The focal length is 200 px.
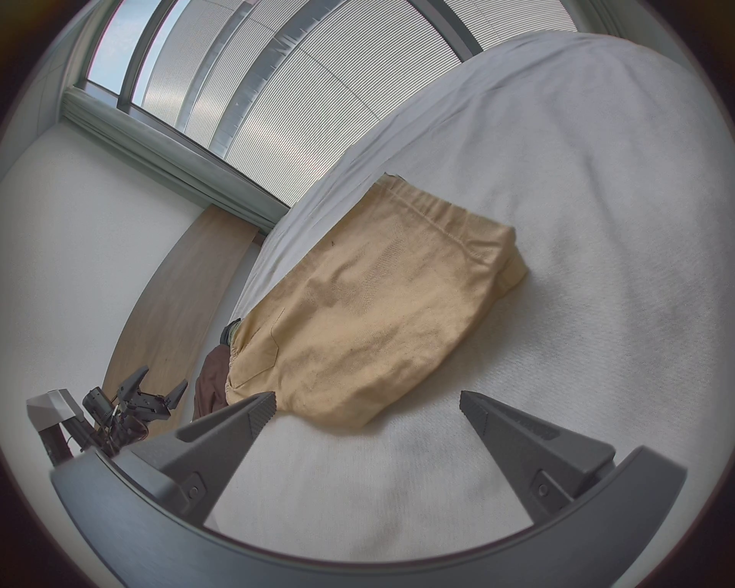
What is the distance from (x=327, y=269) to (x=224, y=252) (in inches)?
44.80

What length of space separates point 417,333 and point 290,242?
0.552m

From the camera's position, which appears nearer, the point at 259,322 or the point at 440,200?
the point at 440,200

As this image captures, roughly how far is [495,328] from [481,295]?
0.073 feet

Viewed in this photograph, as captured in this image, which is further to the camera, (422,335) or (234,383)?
(234,383)

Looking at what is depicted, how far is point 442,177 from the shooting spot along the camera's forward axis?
0.200 metres

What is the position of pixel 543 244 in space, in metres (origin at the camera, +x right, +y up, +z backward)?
(0.110, 0.031, -0.095)

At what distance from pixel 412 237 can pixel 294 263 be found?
0.342 m

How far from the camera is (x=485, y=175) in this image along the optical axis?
154 mm

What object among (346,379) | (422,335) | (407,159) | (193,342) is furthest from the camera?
(193,342)

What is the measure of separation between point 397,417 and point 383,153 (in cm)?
49.5

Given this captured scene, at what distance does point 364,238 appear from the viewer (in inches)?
9.93

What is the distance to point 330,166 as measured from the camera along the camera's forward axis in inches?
40.16

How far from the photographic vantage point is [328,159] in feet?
3.295

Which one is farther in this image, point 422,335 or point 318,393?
point 318,393

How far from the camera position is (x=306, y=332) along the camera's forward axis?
23.9 cm

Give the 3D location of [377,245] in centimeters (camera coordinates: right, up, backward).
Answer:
(1.2, 5.5, -22.2)

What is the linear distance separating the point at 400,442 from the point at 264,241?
141.4cm

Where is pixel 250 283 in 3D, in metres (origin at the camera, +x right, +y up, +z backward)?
(-0.551, 0.049, -0.858)

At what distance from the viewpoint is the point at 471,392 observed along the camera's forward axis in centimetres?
8.3

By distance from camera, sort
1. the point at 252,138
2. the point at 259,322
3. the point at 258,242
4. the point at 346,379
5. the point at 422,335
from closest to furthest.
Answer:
the point at 422,335 < the point at 346,379 < the point at 259,322 < the point at 252,138 < the point at 258,242

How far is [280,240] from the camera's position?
782 millimetres

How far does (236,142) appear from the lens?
0.865 metres
